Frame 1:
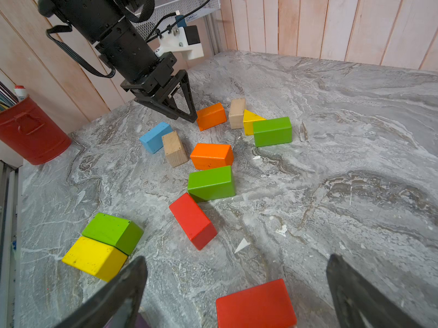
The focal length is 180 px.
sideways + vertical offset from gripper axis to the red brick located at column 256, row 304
Right by 1.4 cm, then down by 7.3 cm.
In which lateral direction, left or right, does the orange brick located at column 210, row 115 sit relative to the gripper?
Left.
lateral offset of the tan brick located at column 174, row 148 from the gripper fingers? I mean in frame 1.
Left by 11.0 cm.
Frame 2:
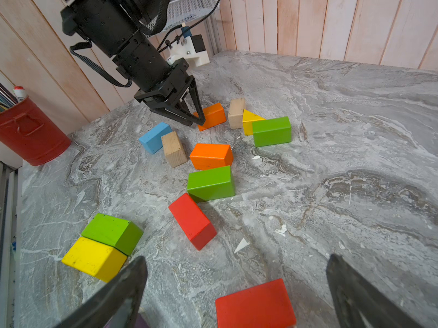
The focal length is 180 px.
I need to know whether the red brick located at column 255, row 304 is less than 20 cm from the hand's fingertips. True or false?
True.
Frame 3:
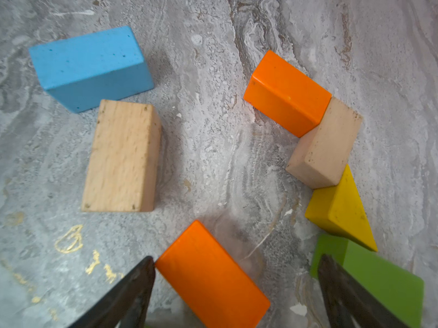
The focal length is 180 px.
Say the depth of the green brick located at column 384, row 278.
11.6 cm.
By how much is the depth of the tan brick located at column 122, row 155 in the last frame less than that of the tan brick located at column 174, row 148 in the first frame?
20.7 cm.
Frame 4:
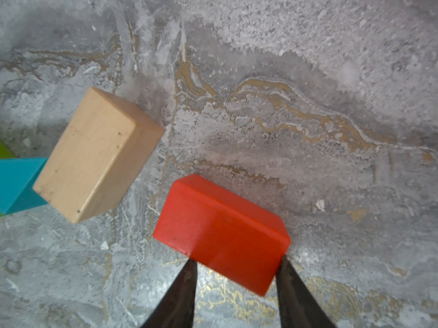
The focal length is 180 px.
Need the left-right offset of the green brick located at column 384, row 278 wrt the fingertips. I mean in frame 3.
Right by 9.2 cm.
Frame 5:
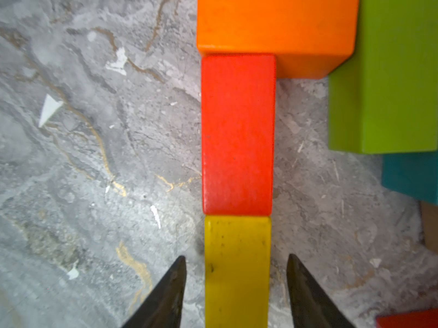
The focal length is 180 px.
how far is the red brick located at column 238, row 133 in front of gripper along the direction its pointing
0.8 cm.
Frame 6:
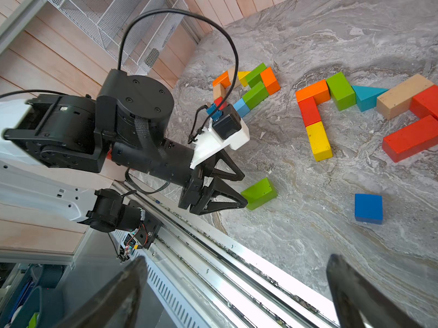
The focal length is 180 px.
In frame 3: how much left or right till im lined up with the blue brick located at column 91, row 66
Left by 8.9 cm.
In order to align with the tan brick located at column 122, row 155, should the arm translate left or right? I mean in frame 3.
Left.
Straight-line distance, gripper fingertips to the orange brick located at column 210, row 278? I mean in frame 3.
1.6 cm.
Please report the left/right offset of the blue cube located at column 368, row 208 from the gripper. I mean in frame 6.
Right by 17.3 cm.
